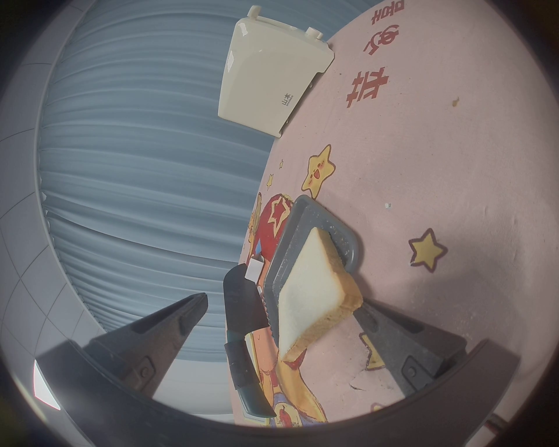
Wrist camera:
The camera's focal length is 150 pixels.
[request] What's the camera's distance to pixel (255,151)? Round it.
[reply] ~0.82m.
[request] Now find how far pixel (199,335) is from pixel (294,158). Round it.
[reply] ~2.49m.
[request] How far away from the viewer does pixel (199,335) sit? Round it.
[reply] ~1.66m.
